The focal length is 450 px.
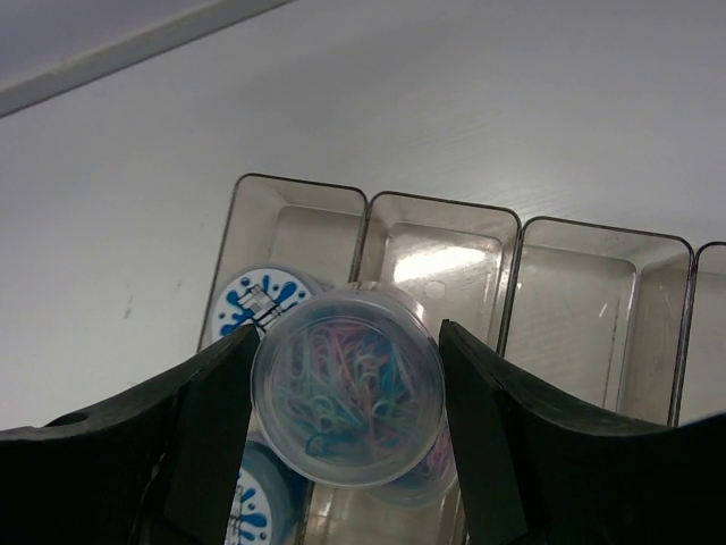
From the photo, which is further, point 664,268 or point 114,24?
point 114,24

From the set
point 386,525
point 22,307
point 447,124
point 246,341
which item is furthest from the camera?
point 22,307

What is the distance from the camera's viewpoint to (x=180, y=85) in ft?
1.123

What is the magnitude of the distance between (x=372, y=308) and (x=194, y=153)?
0.260m

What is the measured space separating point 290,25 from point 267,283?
0.218 m

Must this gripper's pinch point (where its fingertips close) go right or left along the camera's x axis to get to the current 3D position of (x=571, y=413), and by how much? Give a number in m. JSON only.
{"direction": "right", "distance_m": 0.040}

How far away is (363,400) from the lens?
0.132 meters

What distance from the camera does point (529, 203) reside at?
283 mm

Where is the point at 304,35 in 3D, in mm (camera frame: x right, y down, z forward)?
(-45, -178, 330)

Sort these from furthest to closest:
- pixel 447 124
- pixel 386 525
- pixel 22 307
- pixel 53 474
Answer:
pixel 22 307, pixel 447 124, pixel 386 525, pixel 53 474

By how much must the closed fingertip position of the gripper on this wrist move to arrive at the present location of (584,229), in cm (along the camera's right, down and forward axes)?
(11.5, -4.2, 7.4)

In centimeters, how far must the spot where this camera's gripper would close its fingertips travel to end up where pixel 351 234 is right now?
15.7

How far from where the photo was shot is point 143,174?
336mm

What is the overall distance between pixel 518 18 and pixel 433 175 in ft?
0.407

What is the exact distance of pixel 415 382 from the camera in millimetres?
129

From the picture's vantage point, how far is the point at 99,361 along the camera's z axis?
1.050ft

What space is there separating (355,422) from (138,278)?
0.834ft

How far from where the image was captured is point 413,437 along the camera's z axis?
0.131m

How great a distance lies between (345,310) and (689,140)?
0.266m

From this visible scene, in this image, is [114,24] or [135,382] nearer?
[135,382]

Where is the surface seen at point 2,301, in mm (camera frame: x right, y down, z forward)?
(-280, 20, 342)

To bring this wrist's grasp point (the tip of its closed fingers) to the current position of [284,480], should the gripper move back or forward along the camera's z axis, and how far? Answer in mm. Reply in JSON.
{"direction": "forward", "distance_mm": 72}

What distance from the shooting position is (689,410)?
25.0 centimetres

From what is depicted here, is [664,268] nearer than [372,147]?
Yes

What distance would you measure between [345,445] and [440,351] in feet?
0.134

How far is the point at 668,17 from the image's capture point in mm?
284

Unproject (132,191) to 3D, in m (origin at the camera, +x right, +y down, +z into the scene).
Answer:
(-0.176, -0.064, 0.336)
